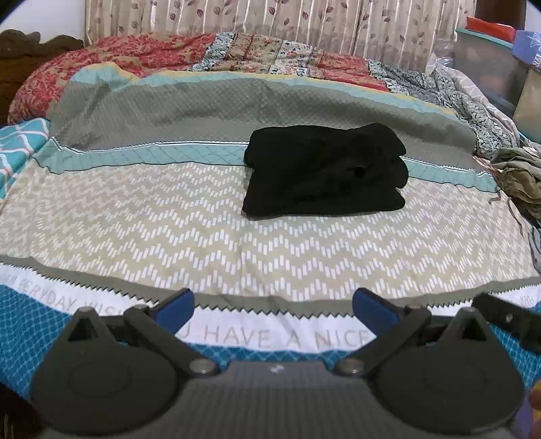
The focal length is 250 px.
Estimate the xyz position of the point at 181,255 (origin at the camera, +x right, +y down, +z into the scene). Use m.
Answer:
(-0.115, 0.026, 0.293)

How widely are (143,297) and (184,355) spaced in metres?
0.218

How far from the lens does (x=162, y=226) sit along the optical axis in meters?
0.320

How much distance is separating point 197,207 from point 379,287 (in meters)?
0.270

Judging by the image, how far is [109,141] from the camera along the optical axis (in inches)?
19.95

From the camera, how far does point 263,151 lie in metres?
0.358

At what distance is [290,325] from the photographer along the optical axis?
9.51 inches

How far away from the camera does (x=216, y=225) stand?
13.10 inches

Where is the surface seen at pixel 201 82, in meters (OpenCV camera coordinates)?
(-0.196, -0.397, 0.556)

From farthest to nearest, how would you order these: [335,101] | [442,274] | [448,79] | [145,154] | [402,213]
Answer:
[448,79] → [335,101] → [145,154] → [402,213] → [442,274]

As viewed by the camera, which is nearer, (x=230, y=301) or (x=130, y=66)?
(x=230, y=301)

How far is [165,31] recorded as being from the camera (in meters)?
0.835

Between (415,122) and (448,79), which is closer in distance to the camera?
(415,122)

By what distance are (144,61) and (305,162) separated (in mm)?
784

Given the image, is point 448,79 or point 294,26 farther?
point 294,26

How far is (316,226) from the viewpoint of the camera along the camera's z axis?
1.151 feet

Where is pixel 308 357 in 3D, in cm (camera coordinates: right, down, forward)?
(2.9, 11.5, 21.5)

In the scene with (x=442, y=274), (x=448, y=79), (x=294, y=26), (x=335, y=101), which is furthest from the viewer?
(x=294, y=26)

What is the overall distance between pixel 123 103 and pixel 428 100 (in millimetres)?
986

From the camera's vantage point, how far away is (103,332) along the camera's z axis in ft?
0.220

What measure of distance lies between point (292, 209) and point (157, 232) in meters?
0.189

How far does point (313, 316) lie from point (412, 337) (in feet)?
0.600

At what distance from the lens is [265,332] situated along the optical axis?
0.236 meters
